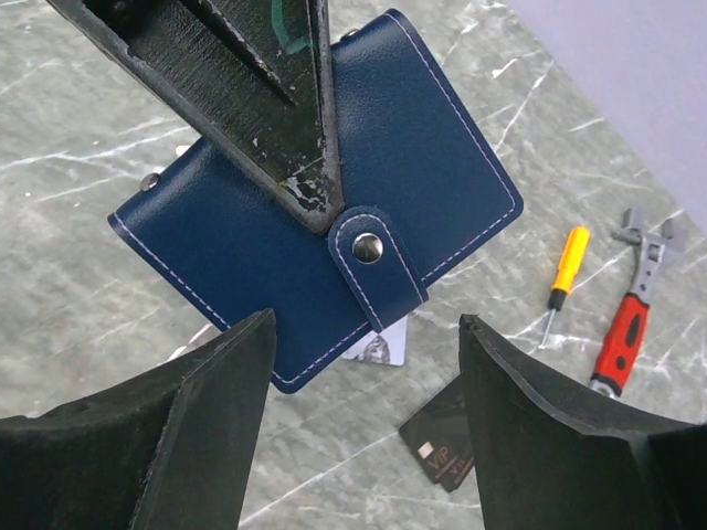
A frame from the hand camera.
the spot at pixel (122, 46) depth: 0.113 metres
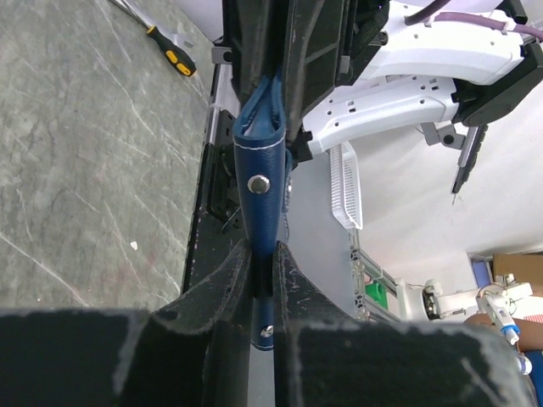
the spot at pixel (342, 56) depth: 0.216 metres
